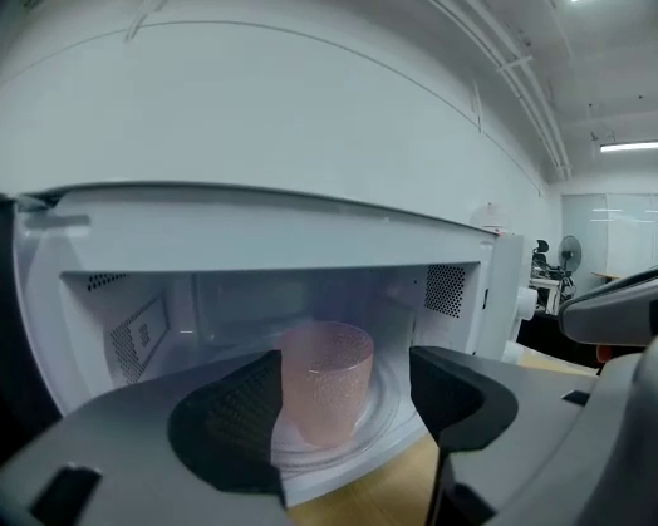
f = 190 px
How far away does pixel x=199, y=114 sit from the point where this was shot (centimeters)? Answer: Around 54.0 centimetres
Of the two, pixel x=451, y=94 and pixel x=357, y=147, which is closest to the camera? Answer: Pixel x=357, y=147
Depth of pixel x=418, y=207 from the viewer (centimeters)? Answer: Around 96.7 centimetres
What's farther from the viewpoint: pixel x=452, y=157 or pixel x=258, y=122? Answer: Pixel x=452, y=157
